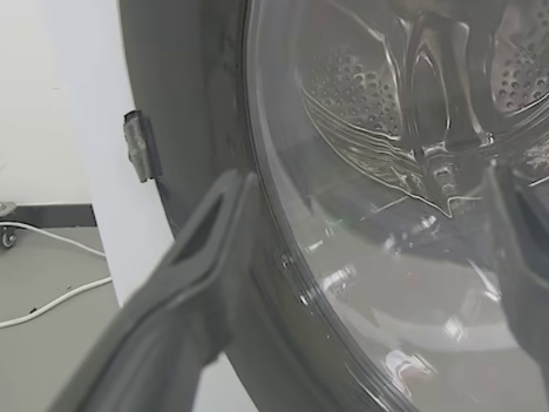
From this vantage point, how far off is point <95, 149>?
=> I'd estimate 17.6 in.
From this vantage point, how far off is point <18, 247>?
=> I'd estimate 48.2 in.
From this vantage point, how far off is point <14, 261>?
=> I'd estimate 46.5 in.
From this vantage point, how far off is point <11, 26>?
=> I'd estimate 41.5 in.
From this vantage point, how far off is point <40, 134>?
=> I'd estimate 45.8 in.
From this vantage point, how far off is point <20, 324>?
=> I'd estimate 40.1 in.
